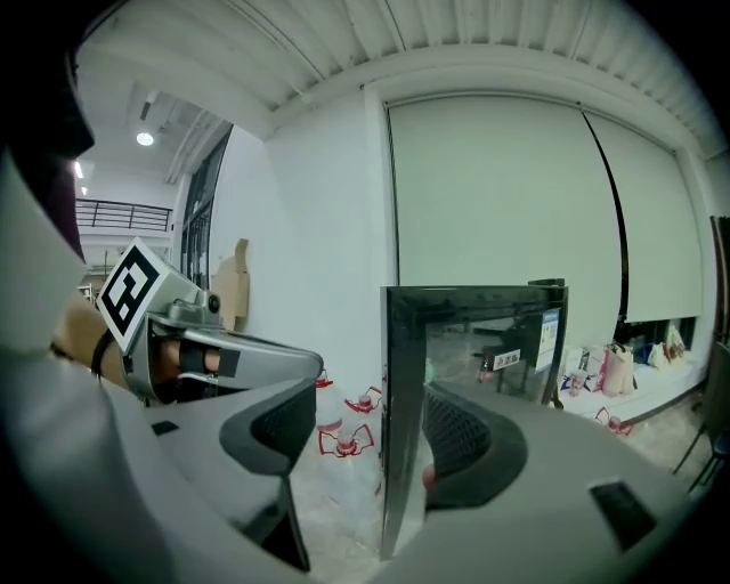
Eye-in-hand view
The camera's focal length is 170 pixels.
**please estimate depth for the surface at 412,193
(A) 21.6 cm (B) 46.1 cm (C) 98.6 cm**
(C)

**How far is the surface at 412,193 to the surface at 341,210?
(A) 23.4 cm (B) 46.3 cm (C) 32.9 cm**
(B)

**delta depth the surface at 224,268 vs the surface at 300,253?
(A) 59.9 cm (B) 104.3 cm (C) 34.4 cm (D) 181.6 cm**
(C)

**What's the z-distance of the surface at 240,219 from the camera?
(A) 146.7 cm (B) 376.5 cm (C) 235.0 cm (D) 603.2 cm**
(A)

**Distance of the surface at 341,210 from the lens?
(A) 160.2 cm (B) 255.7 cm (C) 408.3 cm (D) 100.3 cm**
(D)

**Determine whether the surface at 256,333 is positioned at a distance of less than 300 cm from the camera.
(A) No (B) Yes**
(B)

